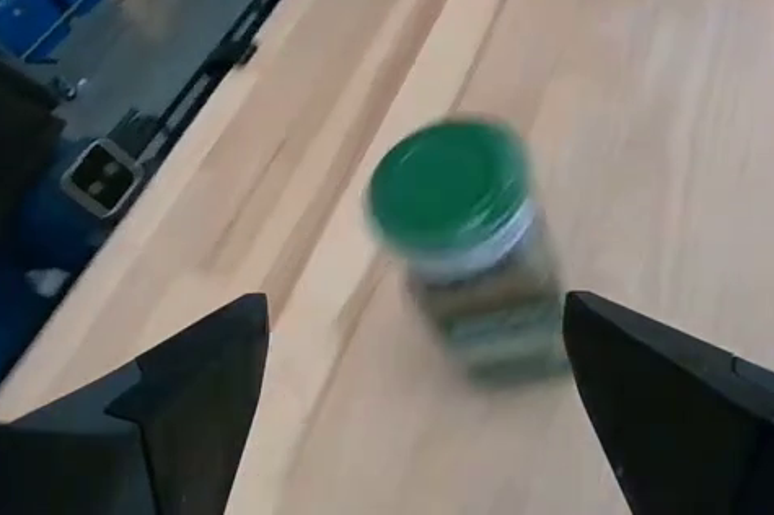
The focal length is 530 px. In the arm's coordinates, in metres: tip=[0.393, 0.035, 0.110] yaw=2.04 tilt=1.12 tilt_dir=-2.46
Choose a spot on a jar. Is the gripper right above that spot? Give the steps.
Jar: at (470, 248)
Going straight down, the gripper lands at: (522, 470)
Offset right in the image ≈ 0.010 m, after correcting for the viewing angle (in raw pixels, the point is left of the landing spot)
Offset up in the image ≈ 0.023 m
Image right, in the arm's axes = (cos(yaw), sin(yaw)) = (cos(2.04), sin(2.04)) = (-0.452, 0.892)
Image up, in the arm's axes = (-sin(yaw), cos(yaw)) = (-0.892, -0.452)
Move = offset right × image right + offset up × image up = 0.010 × (-0.452, 0.892) + 0.023 × (-0.892, -0.452) = (-0.025, -0.001) m
Goal = tip + move = (0.393, 0.035) + (-0.025, -0.001) = (0.368, 0.034) m
Length of the move = √((-0.025)² + (-0.001)²) = 0.025 m
Lined up (within 0.02 m)? 0.025 ≥ 0.02, so no
